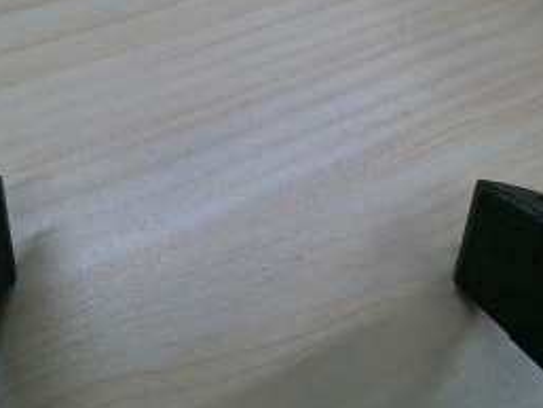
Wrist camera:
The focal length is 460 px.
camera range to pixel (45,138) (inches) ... 3.9
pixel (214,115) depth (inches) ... 4.1
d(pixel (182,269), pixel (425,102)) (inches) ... 2.7
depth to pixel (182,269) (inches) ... 3.5
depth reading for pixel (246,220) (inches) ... 3.8
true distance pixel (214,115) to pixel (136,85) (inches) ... 0.8
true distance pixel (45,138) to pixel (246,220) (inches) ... 1.9
